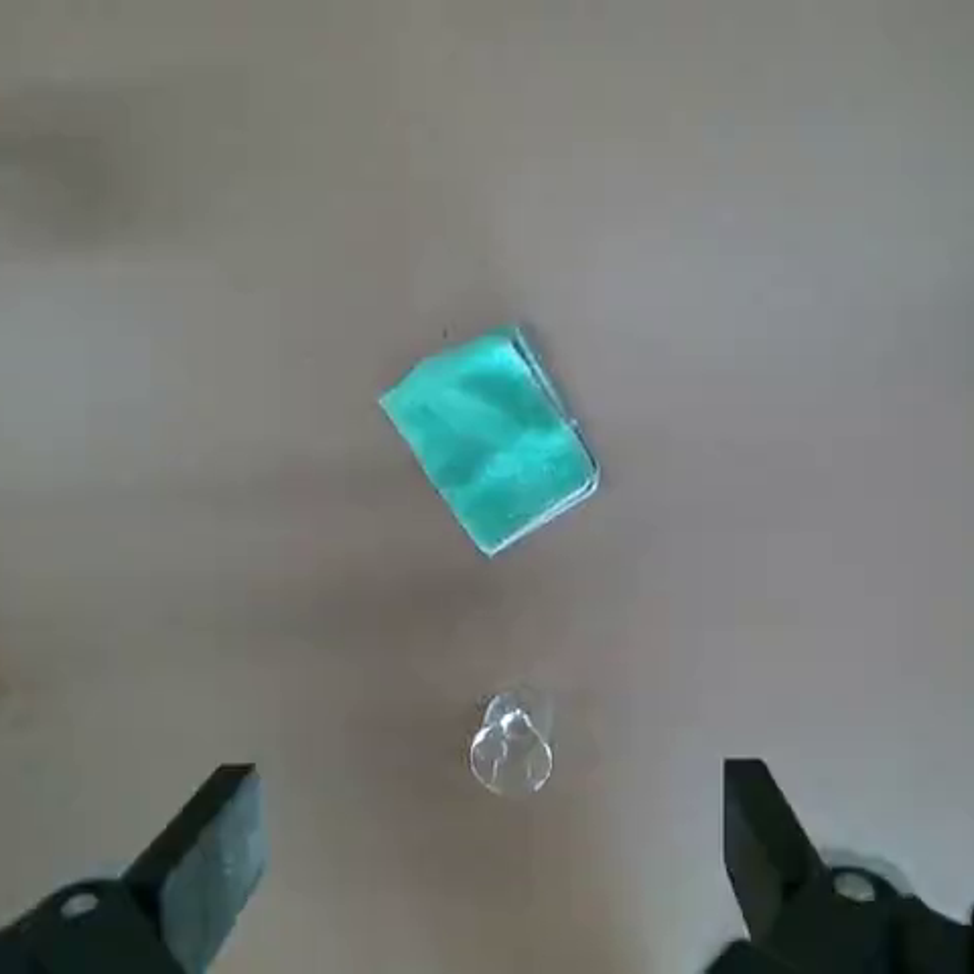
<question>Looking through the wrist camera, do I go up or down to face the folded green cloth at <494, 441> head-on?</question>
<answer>up</answer>
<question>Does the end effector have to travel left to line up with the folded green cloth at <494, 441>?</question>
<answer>yep</answer>
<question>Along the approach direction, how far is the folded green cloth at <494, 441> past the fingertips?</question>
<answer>43.9 cm</answer>
